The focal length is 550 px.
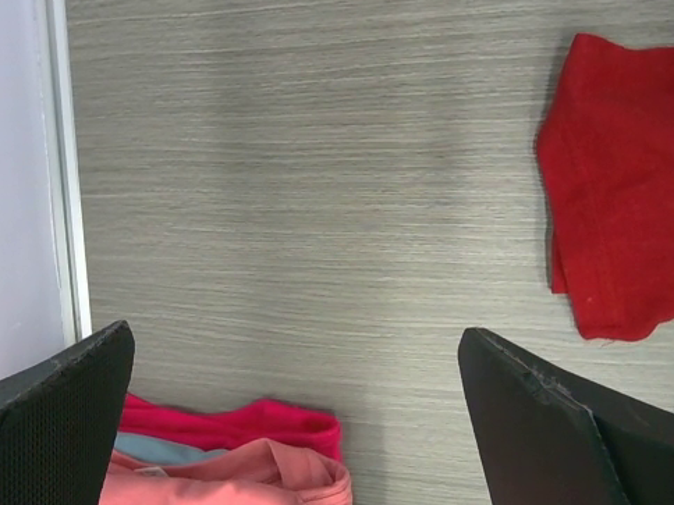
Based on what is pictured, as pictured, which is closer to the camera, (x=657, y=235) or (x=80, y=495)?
(x=80, y=495)

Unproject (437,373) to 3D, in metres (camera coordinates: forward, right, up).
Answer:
(0.375, 0.069, -0.083)

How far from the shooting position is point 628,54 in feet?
1.042

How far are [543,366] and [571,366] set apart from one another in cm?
27.3

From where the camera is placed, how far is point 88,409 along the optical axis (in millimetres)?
114

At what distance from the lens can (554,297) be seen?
352 mm

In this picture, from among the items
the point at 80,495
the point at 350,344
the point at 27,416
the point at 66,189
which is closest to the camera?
the point at 27,416

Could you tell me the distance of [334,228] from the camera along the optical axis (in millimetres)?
373

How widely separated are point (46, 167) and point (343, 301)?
0.881 feet

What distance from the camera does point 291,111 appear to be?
0.366 meters

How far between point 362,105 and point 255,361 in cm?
19.6

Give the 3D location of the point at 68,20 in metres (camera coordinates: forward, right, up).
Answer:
(0.386, -0.193, 0.167)

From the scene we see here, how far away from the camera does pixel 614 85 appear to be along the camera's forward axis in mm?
318

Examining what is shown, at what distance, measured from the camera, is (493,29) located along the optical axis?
33.5cm

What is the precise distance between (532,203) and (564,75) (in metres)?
0.076

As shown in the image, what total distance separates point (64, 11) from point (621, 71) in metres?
0.370

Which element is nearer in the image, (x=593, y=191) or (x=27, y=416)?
(x=27, y=416)

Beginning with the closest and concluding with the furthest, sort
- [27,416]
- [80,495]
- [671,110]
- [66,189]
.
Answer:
[27,416], [80,495], [671,110], [66,189]

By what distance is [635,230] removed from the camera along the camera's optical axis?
335mm

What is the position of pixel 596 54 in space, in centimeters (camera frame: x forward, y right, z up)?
(31.7, 14.7, 11.2)

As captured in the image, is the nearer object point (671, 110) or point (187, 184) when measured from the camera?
point (671, 110)

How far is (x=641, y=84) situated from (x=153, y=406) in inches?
15.57

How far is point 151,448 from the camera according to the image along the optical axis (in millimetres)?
378
